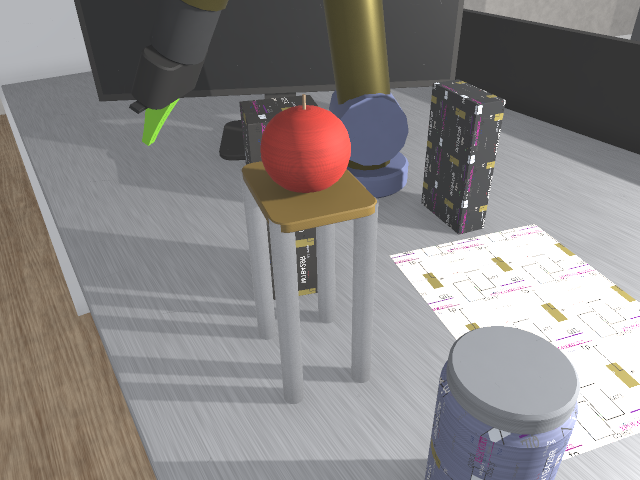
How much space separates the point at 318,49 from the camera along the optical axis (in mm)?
872

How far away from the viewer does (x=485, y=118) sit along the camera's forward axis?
595mm

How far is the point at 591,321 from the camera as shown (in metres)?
0.53

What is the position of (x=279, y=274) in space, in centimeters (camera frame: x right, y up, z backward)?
(-2.9, -2.5, -37.8)

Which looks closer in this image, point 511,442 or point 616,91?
point 511,442

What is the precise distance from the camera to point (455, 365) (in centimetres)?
29.8

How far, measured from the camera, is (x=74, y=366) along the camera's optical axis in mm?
1498

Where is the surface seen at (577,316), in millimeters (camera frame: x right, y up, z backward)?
(265, -79, -540)

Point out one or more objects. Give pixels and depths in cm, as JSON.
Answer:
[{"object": "jar", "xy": [502, 408], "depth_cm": 27.3}]

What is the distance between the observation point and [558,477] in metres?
0.39

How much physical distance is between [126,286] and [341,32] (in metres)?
0.41

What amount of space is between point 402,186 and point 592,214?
259 mm

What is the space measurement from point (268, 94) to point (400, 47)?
23.8cm

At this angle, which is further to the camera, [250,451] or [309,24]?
[309,24]

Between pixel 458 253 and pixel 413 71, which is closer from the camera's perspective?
pixel 458 253

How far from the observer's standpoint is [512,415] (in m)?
0.27

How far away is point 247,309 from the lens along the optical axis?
56.0 cm

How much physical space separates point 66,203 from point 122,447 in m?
0.76
